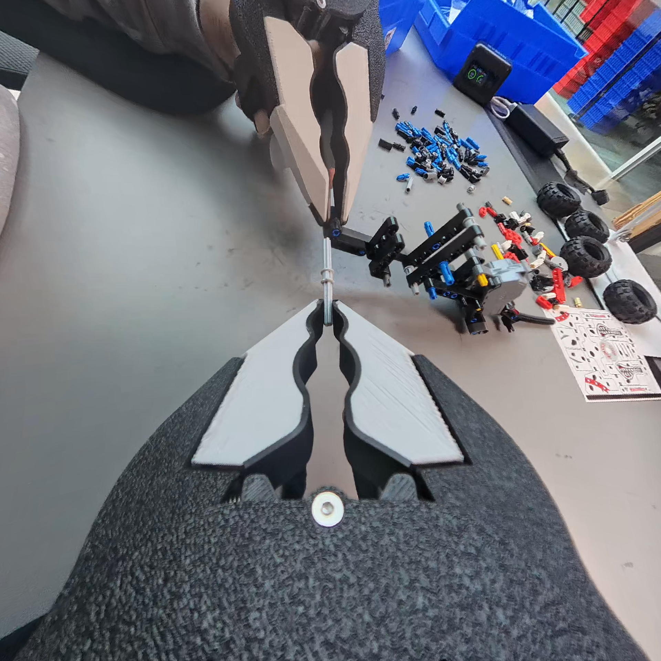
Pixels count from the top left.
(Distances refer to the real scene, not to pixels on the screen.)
Point (465, 319) and point (513, 205) sit about 260 mm from each other.
Point (328, 315) and point (321, 547) sit about 104 mm from each other.
Point (638, 73) and point (233, 218) sit about 5310 mm from each other.
Of the pair point (328, 315) and point (465, 319), the one farther out is point (465, 319).
